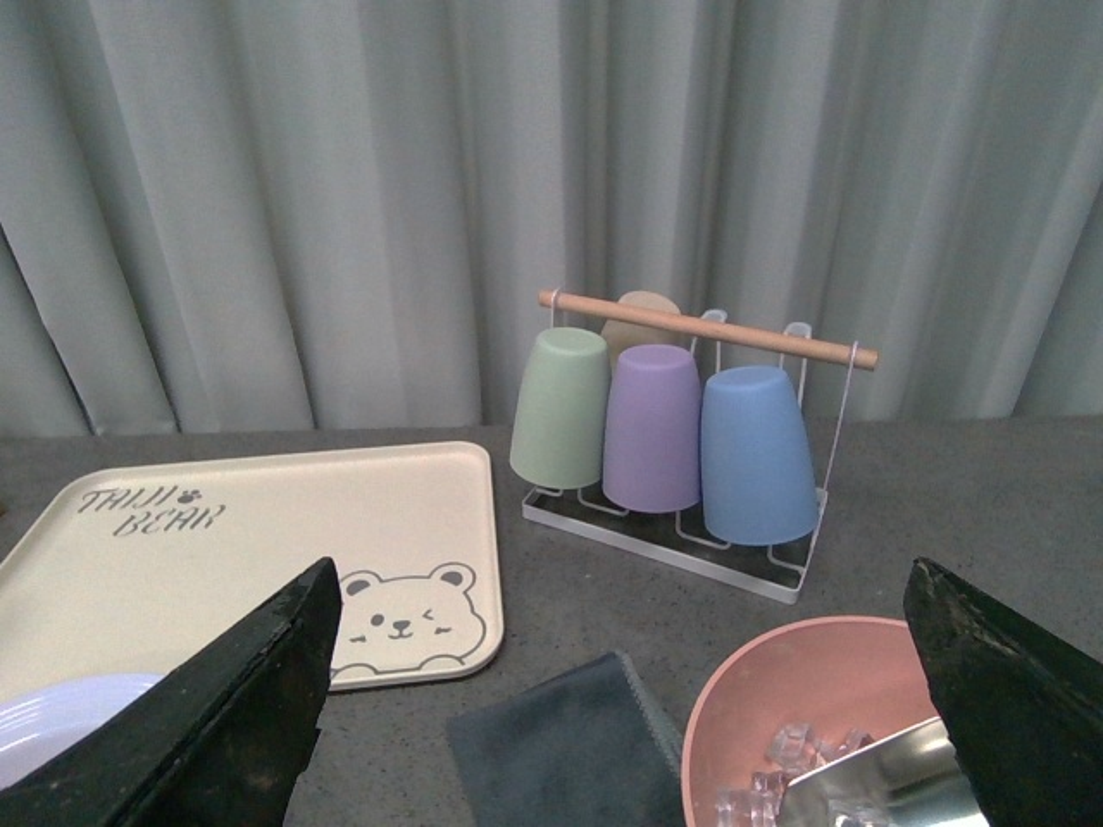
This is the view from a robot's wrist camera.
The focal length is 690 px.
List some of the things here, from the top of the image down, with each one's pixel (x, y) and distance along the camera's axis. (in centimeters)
1. gray curtain: [216, 214]; 58.9 cm
2. purple cup: [654, 409]; 46.9 cm
3. green cup: [559, 421]; 50.4 cm
4. blue cup: [759, 488]; 44.8 cm
5. beige bear tray: [138, 569]; 53.7 cm
6. cup drying rack: [778, 572]; 50.8 cm
7. pink bowl: [835, 674]; 36.5 cm
8. white plate: [37, 727]; 38.1 cm
9. dark gray cloth: [588, 745]; 39.0 cm

